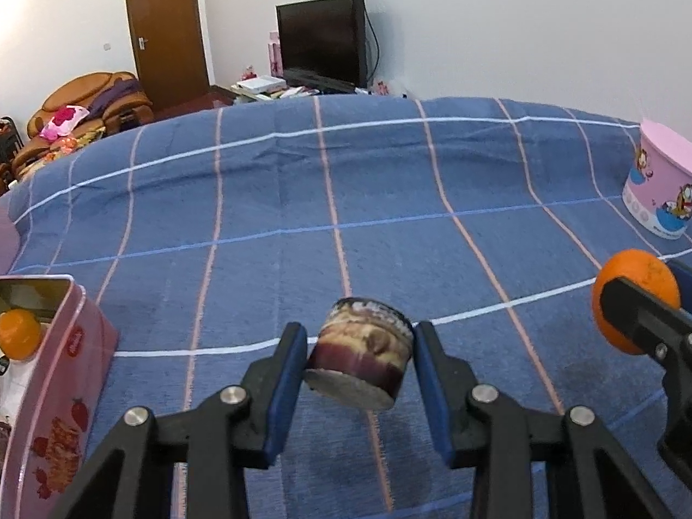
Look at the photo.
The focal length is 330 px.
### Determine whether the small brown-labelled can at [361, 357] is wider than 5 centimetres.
No.

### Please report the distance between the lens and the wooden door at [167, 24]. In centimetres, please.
Approx. 273.6 centimetres.

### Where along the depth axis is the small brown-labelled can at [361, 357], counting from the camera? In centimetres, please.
Approx. 9.7 centimetres.

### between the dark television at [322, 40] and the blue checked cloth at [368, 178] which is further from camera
The dark television.

